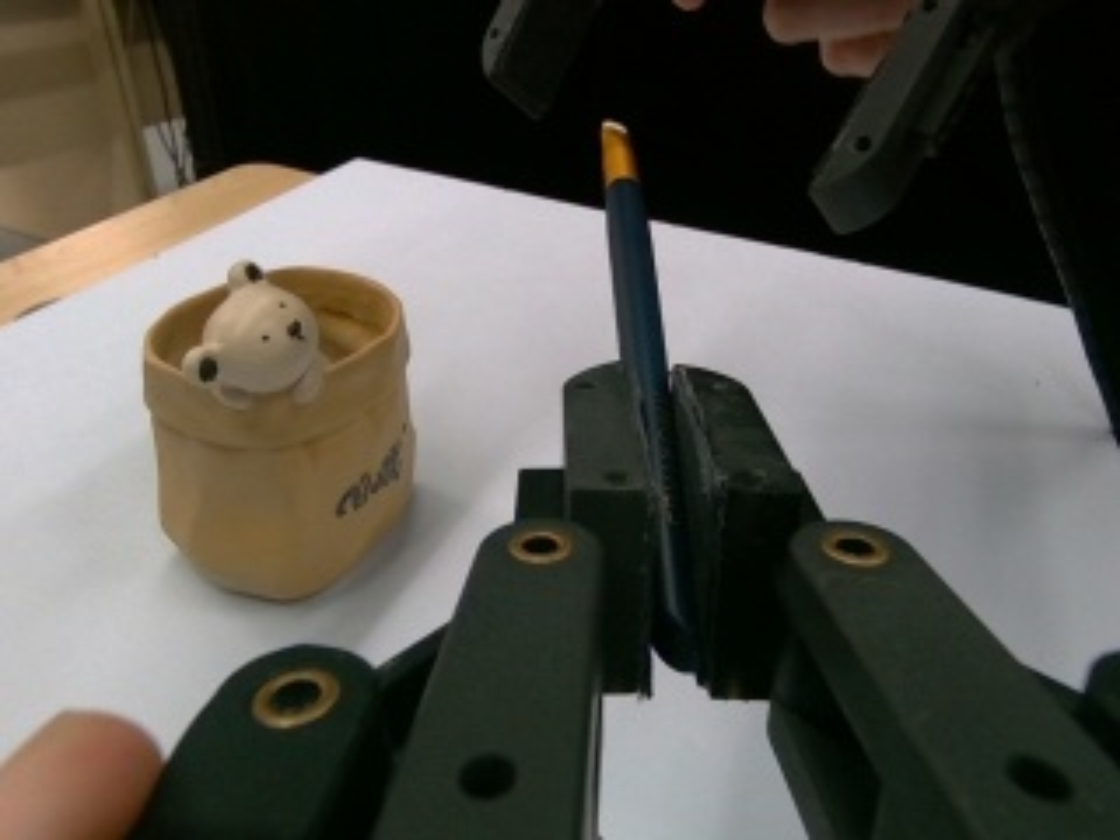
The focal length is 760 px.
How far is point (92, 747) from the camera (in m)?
0.05
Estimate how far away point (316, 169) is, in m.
1.35
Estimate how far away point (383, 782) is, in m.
0.06
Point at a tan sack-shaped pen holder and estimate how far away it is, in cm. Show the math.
Location: (281, 467)
Edges: (155, 443), (410, 425)
Apparent span = sqrt((410 - 155)**2 + (443 - 425)**2) = 256 px
Real span ~ 7.4 cm
Distance = focal length * real span / apparent span = 760 * 7.4 / 256 = 22.0 cm
